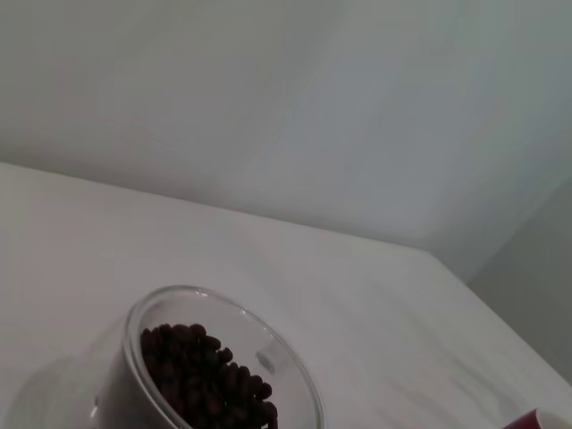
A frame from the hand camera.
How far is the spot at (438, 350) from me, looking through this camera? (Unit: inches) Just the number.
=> 22.5
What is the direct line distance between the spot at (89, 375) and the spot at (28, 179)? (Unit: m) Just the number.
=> 0.168
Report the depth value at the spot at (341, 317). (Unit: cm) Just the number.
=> 49.4
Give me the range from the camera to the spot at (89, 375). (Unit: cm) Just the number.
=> 27.0
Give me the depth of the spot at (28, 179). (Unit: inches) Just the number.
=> 14.8
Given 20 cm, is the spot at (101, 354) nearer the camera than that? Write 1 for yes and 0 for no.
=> 0
